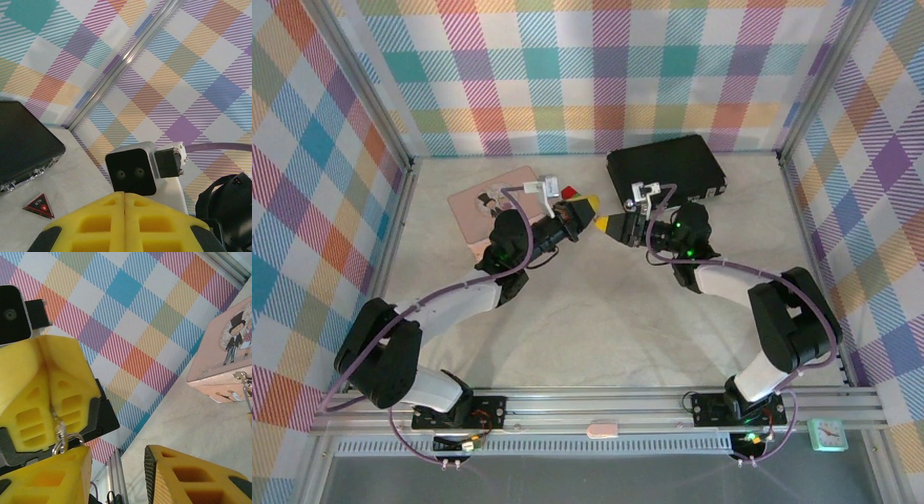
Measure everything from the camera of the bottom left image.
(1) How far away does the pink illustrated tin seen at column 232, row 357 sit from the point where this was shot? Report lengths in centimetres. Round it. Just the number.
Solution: 35
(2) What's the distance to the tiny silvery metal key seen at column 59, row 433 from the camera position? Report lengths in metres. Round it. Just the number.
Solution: 0.10
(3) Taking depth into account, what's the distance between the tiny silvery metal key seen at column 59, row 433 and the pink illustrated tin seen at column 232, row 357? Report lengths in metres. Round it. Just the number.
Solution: 0.33
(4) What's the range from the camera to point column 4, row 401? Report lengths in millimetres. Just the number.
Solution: 75
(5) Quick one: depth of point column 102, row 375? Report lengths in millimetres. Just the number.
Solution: 709
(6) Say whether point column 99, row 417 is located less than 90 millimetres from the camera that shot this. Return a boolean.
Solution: false
